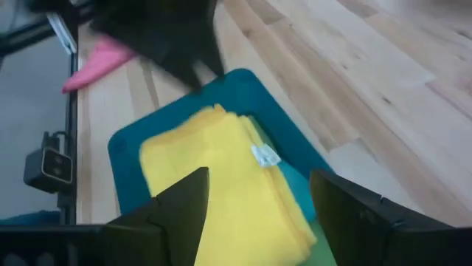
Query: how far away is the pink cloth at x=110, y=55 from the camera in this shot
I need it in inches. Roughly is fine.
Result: Approximately 18 inches.
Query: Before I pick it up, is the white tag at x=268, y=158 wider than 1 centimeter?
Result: yep
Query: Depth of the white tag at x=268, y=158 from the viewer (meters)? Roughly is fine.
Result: 0.20 meters or so.
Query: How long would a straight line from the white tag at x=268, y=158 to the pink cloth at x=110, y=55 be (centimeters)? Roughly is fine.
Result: I get 41 centimeters.
